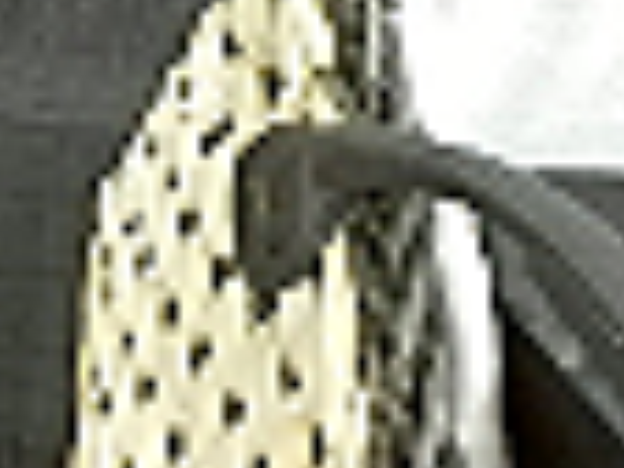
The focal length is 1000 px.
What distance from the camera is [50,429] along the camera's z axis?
0.846 meters

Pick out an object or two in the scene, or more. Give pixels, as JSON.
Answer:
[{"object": "basket", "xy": [239, 451]}]

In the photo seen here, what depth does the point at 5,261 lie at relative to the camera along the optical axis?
0.872 metres

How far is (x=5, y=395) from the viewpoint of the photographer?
2.773 ft

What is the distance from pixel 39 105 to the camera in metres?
0.915
